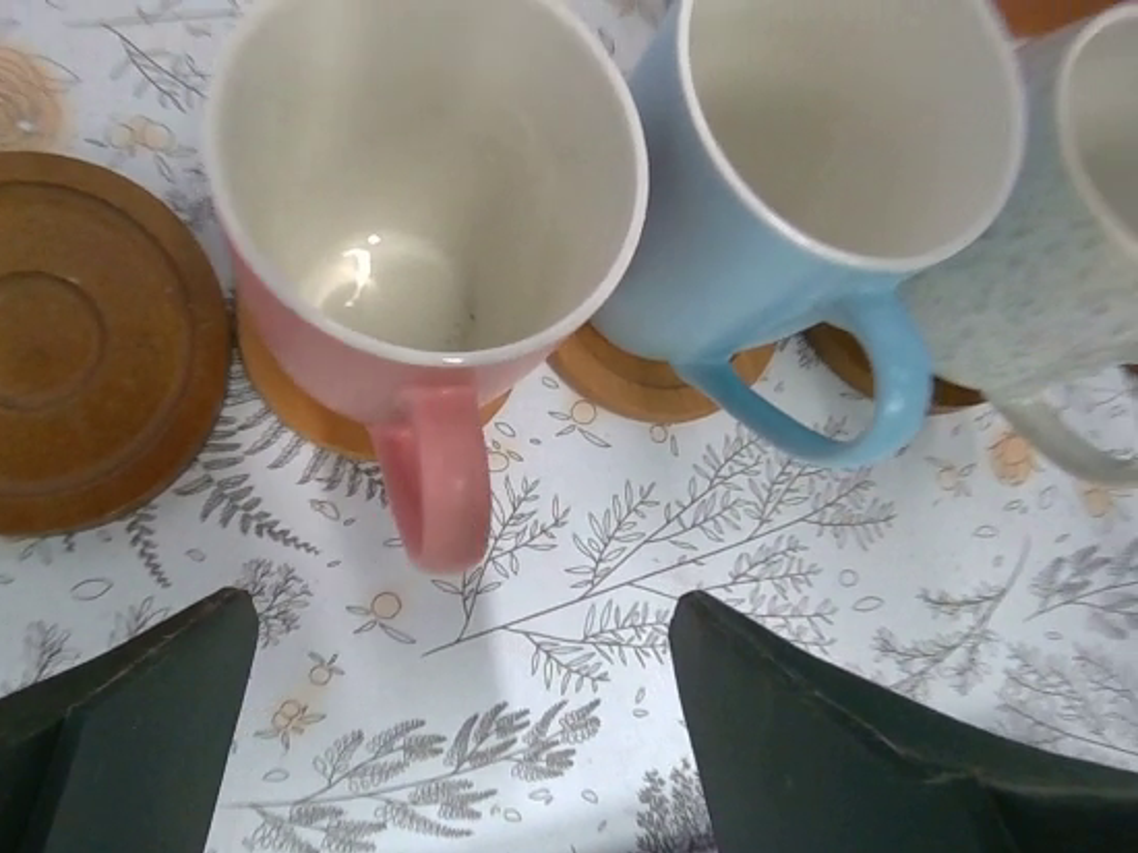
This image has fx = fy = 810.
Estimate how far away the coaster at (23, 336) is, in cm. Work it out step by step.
Physical size ≈ 10.7 cm
Edge pixels: (22, 154), (22, 533)
Apparent size = 533 − 154 = 379 px
Depth = focal length × physical size / apparent size = 810 × 10.7 / 379 = 22.9 cm
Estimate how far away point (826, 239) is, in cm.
21.4
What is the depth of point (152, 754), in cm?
10.4
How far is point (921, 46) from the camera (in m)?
0.185
